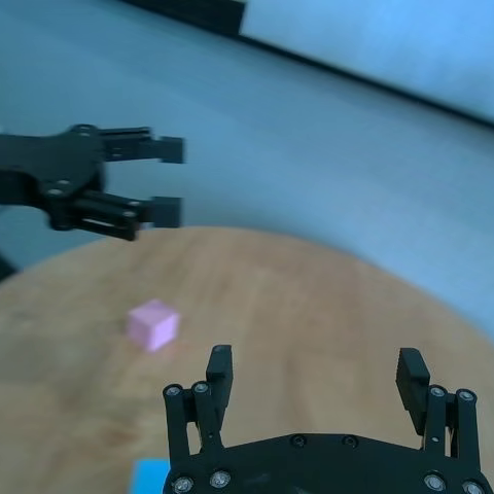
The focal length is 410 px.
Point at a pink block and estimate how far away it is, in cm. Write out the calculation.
Location: (153, 321)
Edges: (130, 339), (173, 310)
Apparent size = √((173 − 130)² + (339 − 310)²) = 52 px
Real size ≈ 4.6 cm
Depth = focal length × real size / apparent size = 410 × 4.6 / 52 = 36.3 cm
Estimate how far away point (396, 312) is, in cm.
52.8
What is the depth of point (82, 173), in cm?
23.9
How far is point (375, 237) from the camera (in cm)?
62.0
